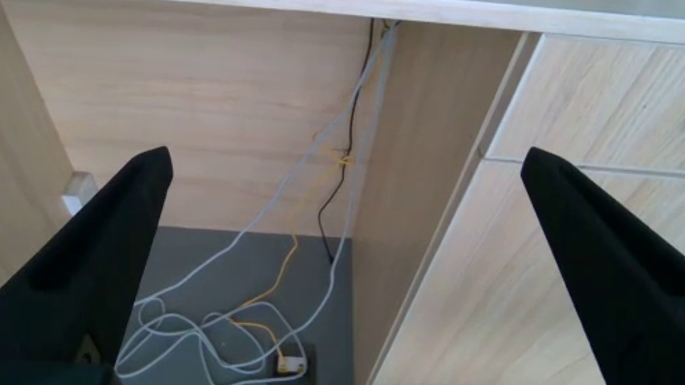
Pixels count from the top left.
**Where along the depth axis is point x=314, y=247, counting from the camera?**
Roughly 131.0 cm from the viewpoint.

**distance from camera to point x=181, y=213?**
I'd estimate 128.1 cm.

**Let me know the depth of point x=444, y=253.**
Close to 54.5 cm.

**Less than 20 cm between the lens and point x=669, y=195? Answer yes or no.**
No

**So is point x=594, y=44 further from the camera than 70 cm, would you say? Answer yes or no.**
No

